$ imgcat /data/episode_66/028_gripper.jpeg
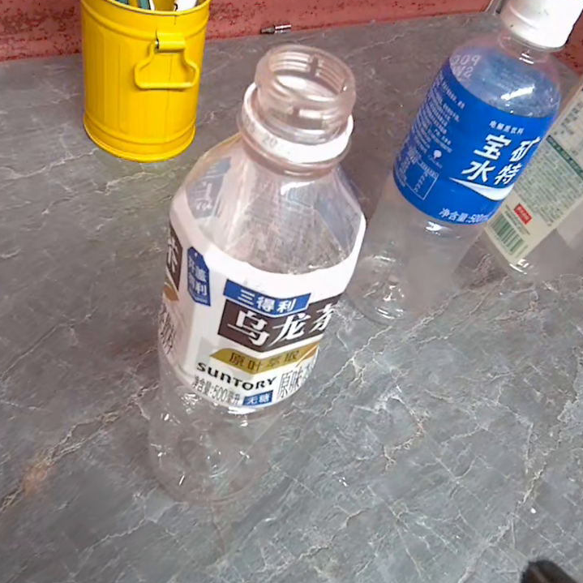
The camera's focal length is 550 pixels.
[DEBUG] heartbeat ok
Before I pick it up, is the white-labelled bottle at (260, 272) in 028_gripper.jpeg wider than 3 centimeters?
Yep.

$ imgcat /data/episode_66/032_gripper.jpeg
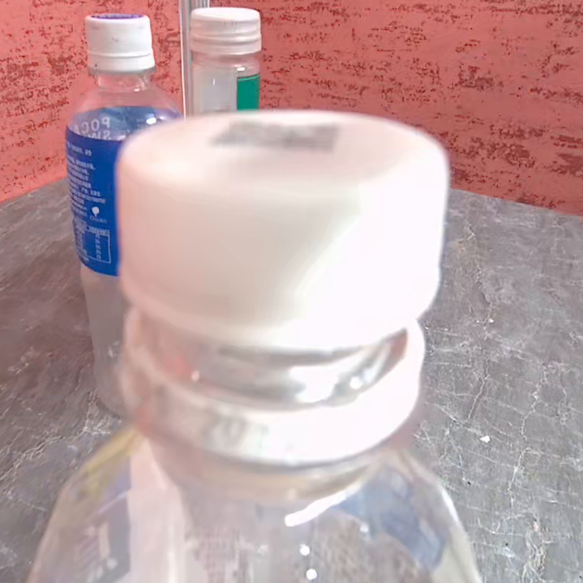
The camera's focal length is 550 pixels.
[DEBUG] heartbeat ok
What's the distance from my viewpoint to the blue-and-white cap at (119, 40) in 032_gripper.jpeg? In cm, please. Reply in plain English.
The camera depth at the blue-and-white cap at (119, 40) in 032_gripper.jpeg is 25.0 centimeters.

